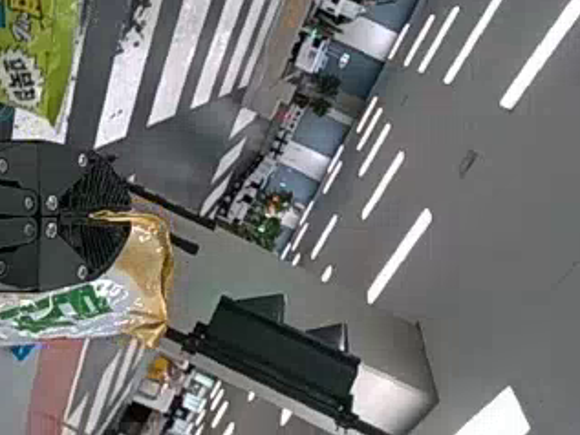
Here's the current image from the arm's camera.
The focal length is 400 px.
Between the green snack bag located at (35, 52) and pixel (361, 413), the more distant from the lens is pixel (361, 413).
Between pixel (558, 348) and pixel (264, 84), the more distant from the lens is pixel (264, 84).
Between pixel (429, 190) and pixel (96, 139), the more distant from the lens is pixel (429, 190).
